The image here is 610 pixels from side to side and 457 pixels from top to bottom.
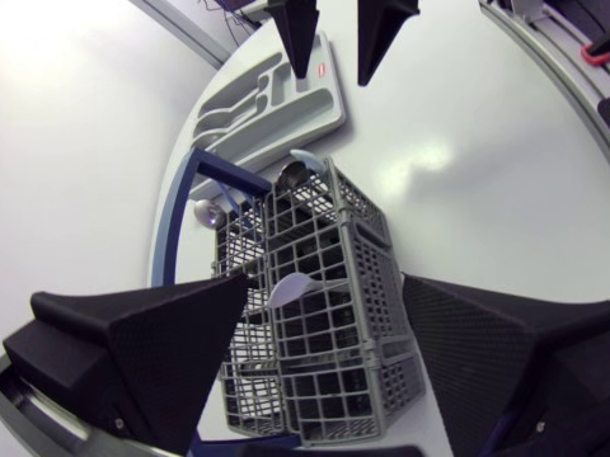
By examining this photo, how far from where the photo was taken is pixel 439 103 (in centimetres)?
31.3

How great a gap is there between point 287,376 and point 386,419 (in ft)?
0.25

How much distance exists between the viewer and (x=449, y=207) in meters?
0.27

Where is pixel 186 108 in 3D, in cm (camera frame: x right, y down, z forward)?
(-45.9, -44.3, 95.8)

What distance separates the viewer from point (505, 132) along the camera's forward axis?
0.25 m

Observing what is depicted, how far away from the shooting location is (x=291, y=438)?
6.33 inches

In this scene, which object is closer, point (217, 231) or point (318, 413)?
point (318, 413)

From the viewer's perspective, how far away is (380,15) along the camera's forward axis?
15.7 cm

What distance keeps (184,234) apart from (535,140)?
0.63m

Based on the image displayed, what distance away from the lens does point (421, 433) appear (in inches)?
8.45

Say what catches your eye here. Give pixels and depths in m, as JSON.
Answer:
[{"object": "organizer", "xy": [272, 103], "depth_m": 0.461}, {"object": "basket", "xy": [309, 316], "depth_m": 0.196}]

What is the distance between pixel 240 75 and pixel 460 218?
54.8 centimetres

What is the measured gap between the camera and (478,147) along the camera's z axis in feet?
0.88

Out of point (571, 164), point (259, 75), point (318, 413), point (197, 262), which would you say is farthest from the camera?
point (259, 75)

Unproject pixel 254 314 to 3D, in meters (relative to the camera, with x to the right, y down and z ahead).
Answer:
(-0.043, 0.072, 0.232)

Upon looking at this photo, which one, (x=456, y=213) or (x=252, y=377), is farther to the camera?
(x=456, y=213)

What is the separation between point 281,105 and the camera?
43.8cm

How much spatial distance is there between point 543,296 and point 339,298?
0.621 feet
